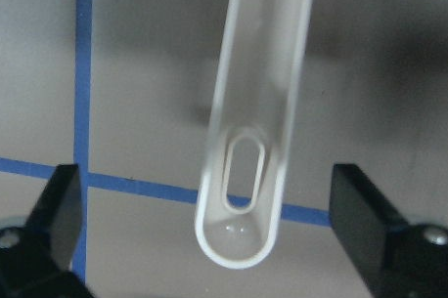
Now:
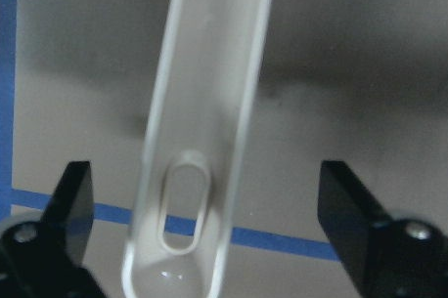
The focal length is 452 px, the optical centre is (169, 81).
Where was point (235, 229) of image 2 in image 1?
[285, 204]
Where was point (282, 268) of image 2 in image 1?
[330, 240]
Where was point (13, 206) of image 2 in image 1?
[89, 188]
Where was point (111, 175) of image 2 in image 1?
[174, 158]
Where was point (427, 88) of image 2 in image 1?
out of view
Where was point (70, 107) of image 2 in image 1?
[138, 100]
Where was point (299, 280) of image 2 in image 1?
hidden
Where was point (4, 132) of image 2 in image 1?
[82, 123]
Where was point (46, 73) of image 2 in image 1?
[117, 71]
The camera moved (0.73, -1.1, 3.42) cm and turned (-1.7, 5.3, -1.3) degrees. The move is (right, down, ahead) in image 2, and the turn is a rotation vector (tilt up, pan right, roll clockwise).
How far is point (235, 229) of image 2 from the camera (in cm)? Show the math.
Match in image 1: (285, 204)
Lens distortion: small
With the camera's turn undone = (285, 204) rotated by (1.7, -5.3, 1.3) degrees = (238, 190)
Shift in y = 190 - 229 = -39 px
Pixels from centre = 190 - 81 = 109 px
Depth = (focal length · move down - pixels from centre · move ahead) / shift = (452 · (-1.1) - 109 · 3.42) / (-39) = (-497.2 - 372.78) / (-39) = -869.98 / (-39) = 22.3 cm
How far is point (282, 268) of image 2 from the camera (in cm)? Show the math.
Match in image 1: (330, 240)
Lens distortion: small
With the camera's turn undone = (330, 240) rotated by (1.7, -5.3, 1.3) degrees = (280, 224)
Shift in y = 224 - 268 = -44 px
Pixels from centre = 224 - 81 = 143 px
Depth = (focal length · move down - pixels from centre · move ahead) / shift = (452 · (-1.1) - 143 · 3.42) / (-44) = (-497.2 - 489.06) / (-44) = -986.26 / (-44) = 22.4 cm
